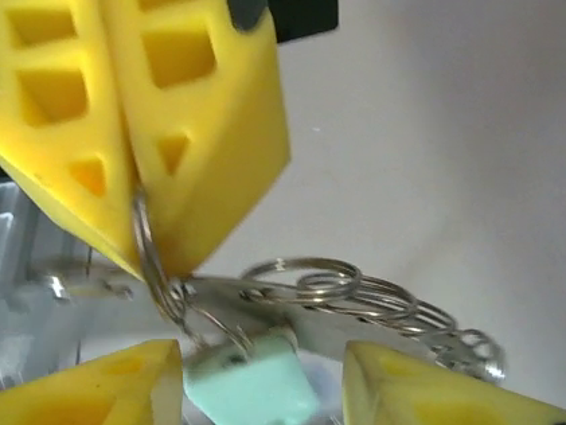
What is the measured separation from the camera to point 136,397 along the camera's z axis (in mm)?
71

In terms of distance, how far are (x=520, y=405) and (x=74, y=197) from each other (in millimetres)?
66

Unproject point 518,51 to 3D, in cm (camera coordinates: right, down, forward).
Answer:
(18.5, -12.7, 41.6)

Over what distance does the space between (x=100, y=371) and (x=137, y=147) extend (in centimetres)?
3.3

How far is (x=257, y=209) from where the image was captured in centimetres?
35.3

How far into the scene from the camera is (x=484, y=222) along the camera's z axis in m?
0.330

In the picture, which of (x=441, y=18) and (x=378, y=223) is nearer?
(x=378, y=223)

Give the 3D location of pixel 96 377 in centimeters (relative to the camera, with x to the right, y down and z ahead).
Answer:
(-2.7, 2.4, 7.6)

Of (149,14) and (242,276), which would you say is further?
(242,276)

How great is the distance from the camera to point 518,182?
13.57 inches

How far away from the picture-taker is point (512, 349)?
0.285m

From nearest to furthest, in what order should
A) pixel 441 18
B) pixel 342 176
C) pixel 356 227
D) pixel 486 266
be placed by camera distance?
pixel 486 266 < pixel 356 227 < pixel 342 176 < pixel 441 18

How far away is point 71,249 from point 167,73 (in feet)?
0.980

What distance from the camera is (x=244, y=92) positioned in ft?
0.250

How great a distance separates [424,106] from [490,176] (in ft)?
0.248

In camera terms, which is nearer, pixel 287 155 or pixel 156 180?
pixel 156 180

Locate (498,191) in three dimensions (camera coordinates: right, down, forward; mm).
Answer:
(136, -14, 342)

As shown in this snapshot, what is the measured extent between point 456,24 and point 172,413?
43.5 cm

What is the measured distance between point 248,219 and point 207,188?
0.273 meters

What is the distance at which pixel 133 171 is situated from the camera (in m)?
0.075

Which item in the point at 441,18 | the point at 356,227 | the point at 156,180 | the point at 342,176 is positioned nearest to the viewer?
the point at 156,180

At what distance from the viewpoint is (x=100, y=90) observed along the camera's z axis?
0.075 meters

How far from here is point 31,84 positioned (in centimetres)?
7.8
